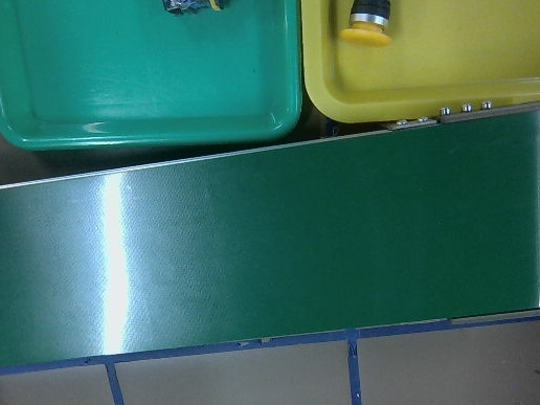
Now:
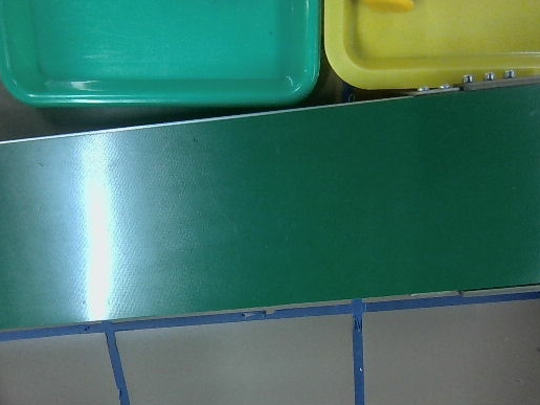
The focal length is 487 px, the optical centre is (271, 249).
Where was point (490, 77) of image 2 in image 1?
[467, 109]
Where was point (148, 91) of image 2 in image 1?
[137, 132]
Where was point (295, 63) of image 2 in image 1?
[279, 99]
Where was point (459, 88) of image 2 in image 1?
[437, 121]
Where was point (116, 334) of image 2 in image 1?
[116, 365]
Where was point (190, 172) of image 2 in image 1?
[178, 210]
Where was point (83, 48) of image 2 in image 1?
[74, 92]
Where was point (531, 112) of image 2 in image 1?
[509, 142]
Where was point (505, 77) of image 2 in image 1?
[483, 109]
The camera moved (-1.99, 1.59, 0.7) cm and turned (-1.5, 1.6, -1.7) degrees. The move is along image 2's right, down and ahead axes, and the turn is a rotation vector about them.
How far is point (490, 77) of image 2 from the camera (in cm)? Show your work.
Same point in image 1: (467, 109)
Lens distortion: small
Without the rotation = (467, 109) rotated by (1.5, -1.6, 1.7) degrees = (457, 102)
Parallax in x = 457 - 490 = -33 px
Pixels from centre = 457 - 271 = 186 px
Depth = (focal length * move right - pixels from centre * move ahead) / parallax = (487 * (-1.99) - 186 * 0.7) / (-33) = (-969.13 - 130.2) / (-33) = -1099.33 / (-33) = 33.3 cm
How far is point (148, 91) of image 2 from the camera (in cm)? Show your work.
Same point in image 1: (137, 132)
Lens distortion: small
Without the rotation = (137, 132) rotated by (1.5, -1.6, 1.7) degrees = (125, 113)
Parallax in x = 125 - 148 = -23 px
Pixels from centre = 125 - 271 = -146 px
Depth = (focal length * move right - pixels from centre * move ahead) / parallax = (487 * (-1.99) - (-146) * 0.7) / (-23) = (-969.13 - (-102.2)) / (-23) = -866.93 / (-23) = 37.7 cm
